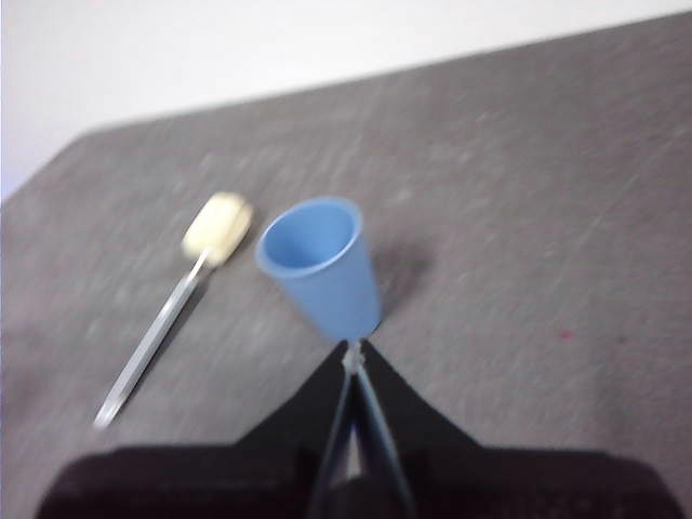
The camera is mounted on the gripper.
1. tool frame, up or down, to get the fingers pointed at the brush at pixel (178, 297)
down
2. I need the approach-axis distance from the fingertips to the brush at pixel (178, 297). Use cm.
33.3 centimetres
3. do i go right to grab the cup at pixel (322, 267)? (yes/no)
no
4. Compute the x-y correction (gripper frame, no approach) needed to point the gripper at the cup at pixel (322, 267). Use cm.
left 2.1 centimetres, then down 5.4 centimetres
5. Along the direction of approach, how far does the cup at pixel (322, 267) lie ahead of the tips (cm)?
19.4 centimetres
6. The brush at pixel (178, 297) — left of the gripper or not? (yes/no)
yes
